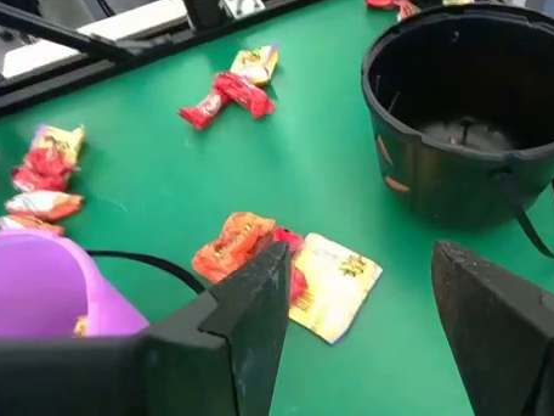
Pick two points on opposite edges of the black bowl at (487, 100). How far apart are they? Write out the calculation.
True size ≈ 19.4 cm
Opposite edges: (447, 226), (511, 6)
Apparent size = √((511 − 447)² + (226 − 6)²) = 229 px
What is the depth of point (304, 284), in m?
0.333
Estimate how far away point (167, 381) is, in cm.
4.3
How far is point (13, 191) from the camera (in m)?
0.477
